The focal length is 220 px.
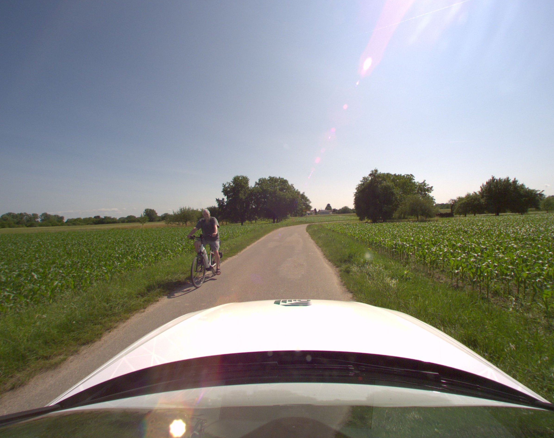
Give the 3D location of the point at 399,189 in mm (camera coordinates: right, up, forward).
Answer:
(23196, 5492, 41107)

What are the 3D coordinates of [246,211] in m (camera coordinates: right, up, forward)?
(-7.74, 2.01, 57.77)

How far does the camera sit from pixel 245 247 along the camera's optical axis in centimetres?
1162

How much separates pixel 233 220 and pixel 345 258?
52394 millimetres

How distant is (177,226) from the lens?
172 feet

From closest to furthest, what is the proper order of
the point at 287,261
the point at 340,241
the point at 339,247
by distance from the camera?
the point at 287,261 → the point at 339,247 → the point at 340,241

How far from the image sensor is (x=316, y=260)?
7641 mm

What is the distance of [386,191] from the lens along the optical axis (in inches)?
1616

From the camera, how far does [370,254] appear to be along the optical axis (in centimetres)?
680

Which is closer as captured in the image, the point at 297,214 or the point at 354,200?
the point at 354,200

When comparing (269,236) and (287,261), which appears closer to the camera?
(287,261)

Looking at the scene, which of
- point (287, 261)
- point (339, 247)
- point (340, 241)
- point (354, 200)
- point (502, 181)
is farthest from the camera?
point (502, 181)

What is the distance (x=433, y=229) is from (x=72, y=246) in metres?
31.8

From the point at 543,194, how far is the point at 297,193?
5637cm

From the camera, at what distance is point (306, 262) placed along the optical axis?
285 inches

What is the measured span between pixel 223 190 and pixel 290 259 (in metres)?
55.3

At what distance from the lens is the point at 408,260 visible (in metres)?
7.07

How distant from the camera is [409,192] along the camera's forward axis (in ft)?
143

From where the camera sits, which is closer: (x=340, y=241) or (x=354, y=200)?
(x=340, y=241)

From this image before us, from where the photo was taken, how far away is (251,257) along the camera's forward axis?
8.86 metres

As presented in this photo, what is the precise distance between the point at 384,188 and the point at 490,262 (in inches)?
1559

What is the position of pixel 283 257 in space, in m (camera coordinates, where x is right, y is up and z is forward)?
(0.25, -1.40, 8.22)

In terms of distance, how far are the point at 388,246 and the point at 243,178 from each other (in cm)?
5674
